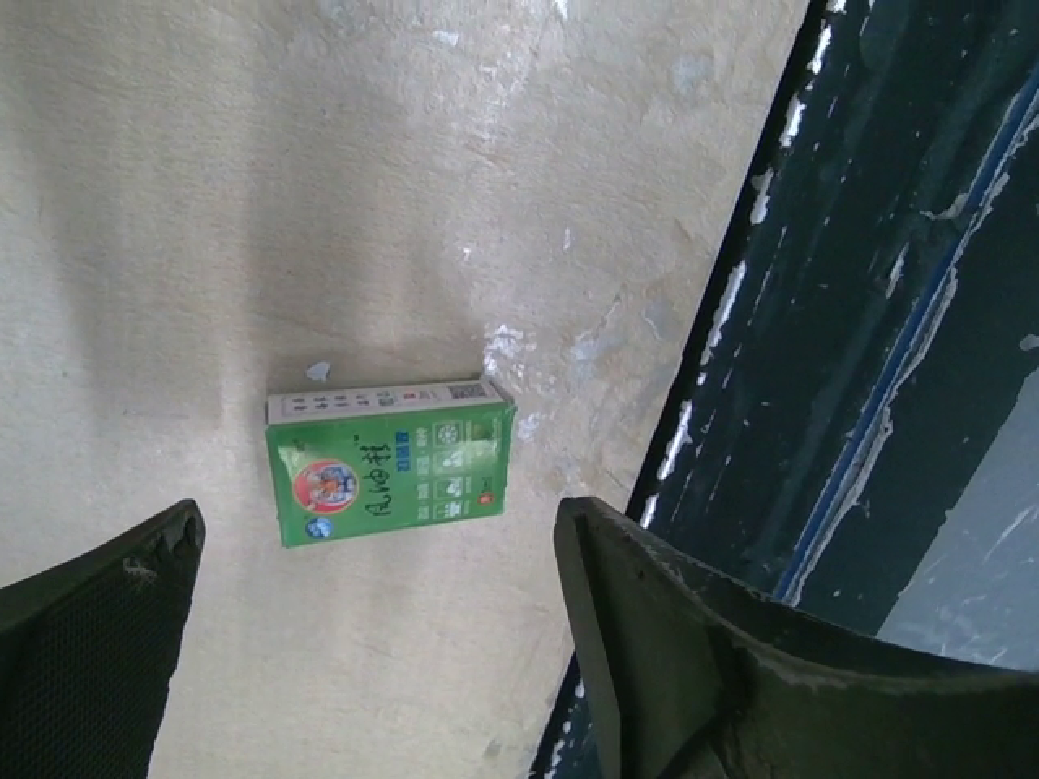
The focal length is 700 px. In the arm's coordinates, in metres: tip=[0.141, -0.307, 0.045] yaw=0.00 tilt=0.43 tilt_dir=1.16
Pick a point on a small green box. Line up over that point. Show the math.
Small green box: pixel (387, 453)
Spot straight below the gripper: (382, 471)
Gap right in the picture ≈ 0.001 m
Gap up in the picture ≈ 0.005 m
Picture right, in the arm's axes = (cos(yaw), sin(yaw)) = (cos(0.00), sin(0.00)) = (1.000, 0.000)
Picture up, in the arm's axes = (-sin(yaw), cos(yaw)) = (0.000, 1.000)
Move = gap right × picture right + gap up × picture up = 0.001 × (1.000, 0.000) + 0.005 × (0.000, 1.000) = (0.001, 0.005) m
Target = tip + move = (0.141, -0.307) + (0.001, 0.005) = (0.142, -0.302) m
Distance to move = √(0.001² + 0.005²) = 0.005 m
Already lined up (within 0.02 m)? 0.005 < 0.02, so yes
